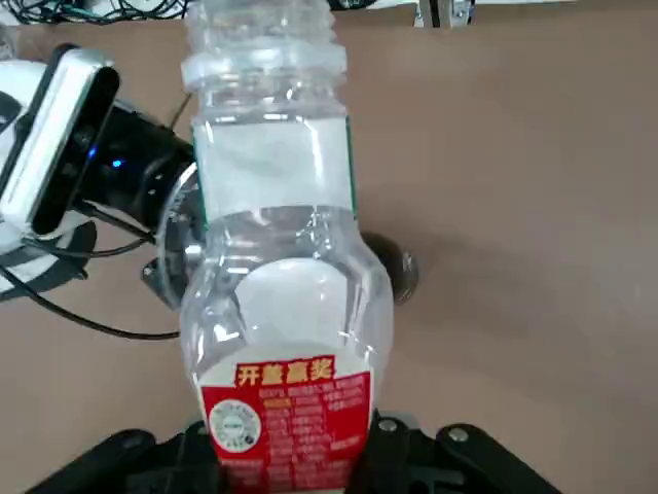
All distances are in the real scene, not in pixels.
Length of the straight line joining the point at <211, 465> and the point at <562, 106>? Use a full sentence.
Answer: The point at <211, 465> and the point at <562, 106> sit about 578mm from each other.
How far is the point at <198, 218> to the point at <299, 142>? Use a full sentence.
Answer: The direct distance between the point at <198, 218> and the point at <299, 142> works out to 189mm.
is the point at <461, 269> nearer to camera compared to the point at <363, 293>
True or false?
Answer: false
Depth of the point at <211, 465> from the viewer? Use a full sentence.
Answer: The distance between the lens and the point at <211, 465> is 87mm.
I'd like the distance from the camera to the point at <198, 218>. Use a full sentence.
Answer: From where the picture was taken, the point at <198, 218> is about 267mm away.
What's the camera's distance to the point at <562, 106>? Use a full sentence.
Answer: Judging by eye, the point at <562, 106> is 507mm from the camera.
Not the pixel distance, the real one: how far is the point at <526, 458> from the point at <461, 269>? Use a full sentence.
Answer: distance from the point at <526, 458> to the point at <461, 269> is roughly 238mm
